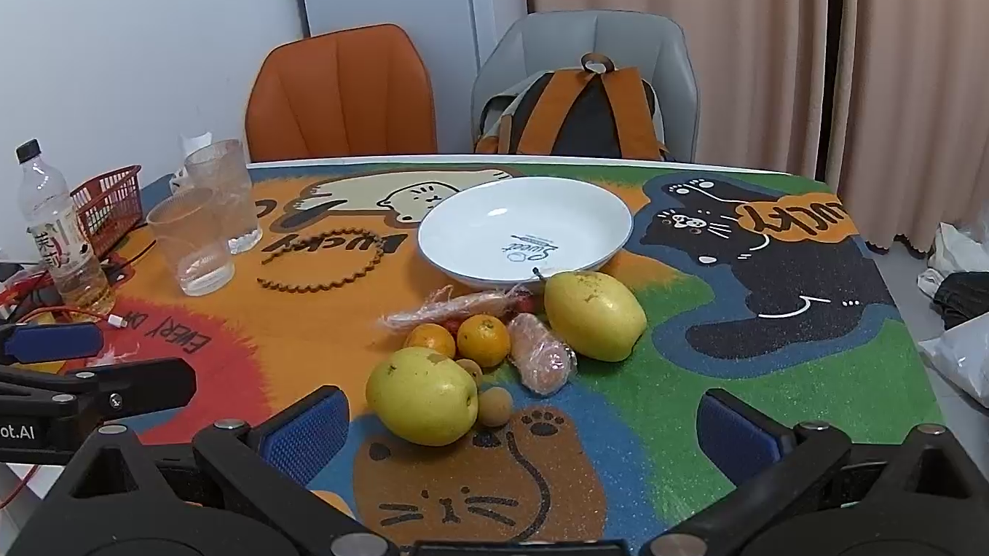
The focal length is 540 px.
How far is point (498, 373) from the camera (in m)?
0.404
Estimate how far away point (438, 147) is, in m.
1.420
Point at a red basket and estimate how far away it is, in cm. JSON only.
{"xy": [105, 202], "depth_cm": 62.9}
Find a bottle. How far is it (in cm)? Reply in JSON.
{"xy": [81, 277], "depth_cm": 47.6}
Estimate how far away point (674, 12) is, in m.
1.533
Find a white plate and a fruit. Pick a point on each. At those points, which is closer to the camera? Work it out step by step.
White plate: at (494, 231), depth ≈ 57.4 cm
Fruit: at (422, 396), depth ≈ 32.2 cm
Comparison: 32.2 < 57.4
Closer to the camera: fruit
